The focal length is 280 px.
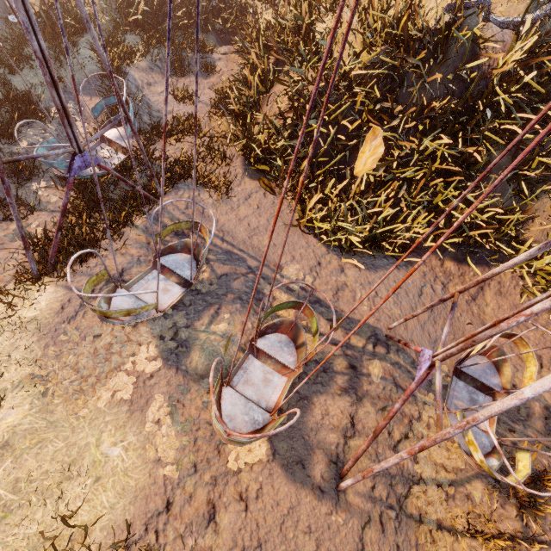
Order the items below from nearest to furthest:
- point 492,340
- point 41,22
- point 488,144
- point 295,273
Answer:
point 492,340 → point 295,273 → point 488,144 → point 41,22

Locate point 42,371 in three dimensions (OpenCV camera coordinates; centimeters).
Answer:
(-347, 143, 411)

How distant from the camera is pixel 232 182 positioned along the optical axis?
25.0ft

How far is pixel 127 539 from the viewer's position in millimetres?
3184

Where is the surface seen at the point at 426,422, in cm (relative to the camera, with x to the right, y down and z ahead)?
(283, 275, 516)

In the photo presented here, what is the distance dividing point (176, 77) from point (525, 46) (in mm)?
11065

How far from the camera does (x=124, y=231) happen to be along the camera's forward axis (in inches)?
231

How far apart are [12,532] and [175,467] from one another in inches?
68.7

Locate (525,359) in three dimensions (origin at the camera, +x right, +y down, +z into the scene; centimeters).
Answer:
(445, 149, 491)

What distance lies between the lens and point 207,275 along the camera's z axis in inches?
236

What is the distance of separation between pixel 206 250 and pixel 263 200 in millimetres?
3011

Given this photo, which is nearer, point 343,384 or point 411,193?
point 343,384

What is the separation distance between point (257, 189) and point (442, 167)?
4.68 m

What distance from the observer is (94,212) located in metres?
6.12

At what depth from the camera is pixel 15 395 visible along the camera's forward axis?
153 inches

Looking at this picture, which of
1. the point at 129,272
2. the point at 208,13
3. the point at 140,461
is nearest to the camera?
the point at 140,461

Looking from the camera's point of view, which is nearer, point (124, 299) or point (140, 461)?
point (140, 461)

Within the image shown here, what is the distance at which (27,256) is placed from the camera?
14.7ft

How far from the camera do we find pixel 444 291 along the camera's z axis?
702 cm

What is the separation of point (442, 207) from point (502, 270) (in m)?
4.33

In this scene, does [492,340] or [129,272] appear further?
[129,272]

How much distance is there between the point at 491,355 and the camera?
5.32 meters

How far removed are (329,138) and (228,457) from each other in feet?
24.1
